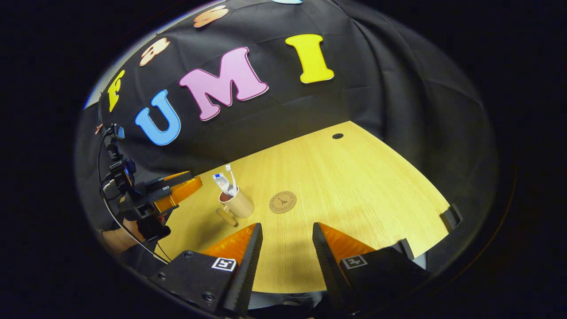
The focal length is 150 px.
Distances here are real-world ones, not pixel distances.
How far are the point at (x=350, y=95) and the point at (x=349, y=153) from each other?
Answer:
about 38.8 centimeters
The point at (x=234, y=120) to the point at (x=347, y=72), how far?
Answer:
about 62.9 centimeters
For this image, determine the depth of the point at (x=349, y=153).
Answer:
about 48.6 centimeters
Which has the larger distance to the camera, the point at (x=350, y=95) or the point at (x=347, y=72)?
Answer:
the point at (x=350, y=95)
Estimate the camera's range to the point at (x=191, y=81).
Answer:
about 43.5 centimeters
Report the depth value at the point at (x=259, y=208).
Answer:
about 41.9 centimeters
